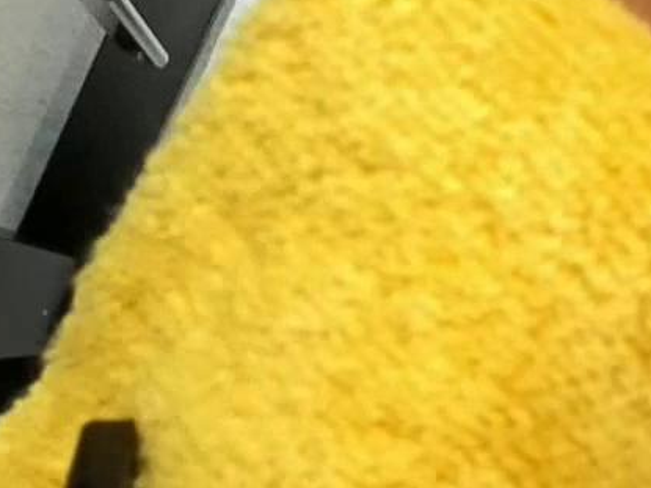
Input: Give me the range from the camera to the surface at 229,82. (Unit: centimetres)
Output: about 15.0 centimetres
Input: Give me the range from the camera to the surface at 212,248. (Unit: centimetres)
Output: about 14.8 centimetres
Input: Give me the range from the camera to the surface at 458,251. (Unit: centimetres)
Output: about 14.2 centimetres
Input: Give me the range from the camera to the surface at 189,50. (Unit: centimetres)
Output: about 84.7 centimetres
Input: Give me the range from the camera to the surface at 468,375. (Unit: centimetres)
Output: about 13.9 centimetres
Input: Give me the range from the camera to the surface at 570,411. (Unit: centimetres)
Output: about 14.1 centimetres
